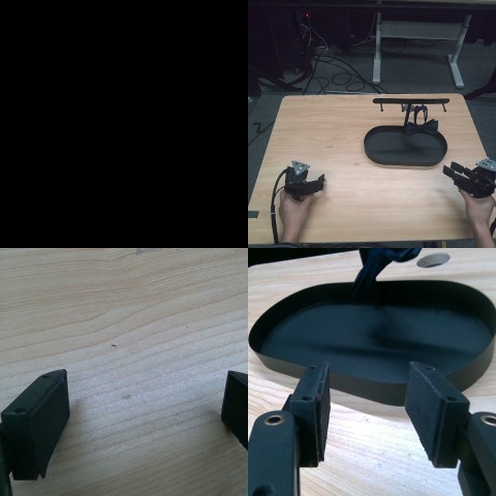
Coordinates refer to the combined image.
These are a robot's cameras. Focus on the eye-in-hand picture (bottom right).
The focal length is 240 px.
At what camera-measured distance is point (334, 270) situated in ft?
1.53

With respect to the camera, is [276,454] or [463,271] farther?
[463,271]

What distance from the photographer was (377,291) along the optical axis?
0.31 metres

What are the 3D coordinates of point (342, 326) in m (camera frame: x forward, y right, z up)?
(0.311, -0.039, 0.059)

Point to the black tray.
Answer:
[375,334]

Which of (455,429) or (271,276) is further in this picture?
(271,276)

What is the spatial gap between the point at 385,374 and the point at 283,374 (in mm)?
124

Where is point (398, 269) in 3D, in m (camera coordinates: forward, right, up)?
(0.395, 0.042, 0.167)

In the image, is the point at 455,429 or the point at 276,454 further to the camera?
the point at 455,429

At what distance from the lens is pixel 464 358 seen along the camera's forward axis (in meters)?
0.22

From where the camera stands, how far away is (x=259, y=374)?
28.8cm

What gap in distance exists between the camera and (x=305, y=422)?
72 mm

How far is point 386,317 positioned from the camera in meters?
0.30

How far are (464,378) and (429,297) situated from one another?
0.432 feet

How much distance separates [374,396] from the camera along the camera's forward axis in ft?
0.69

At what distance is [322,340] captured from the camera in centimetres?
30.1

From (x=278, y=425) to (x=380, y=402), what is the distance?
15.2 centimetres

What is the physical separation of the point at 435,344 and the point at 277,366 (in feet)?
0.57
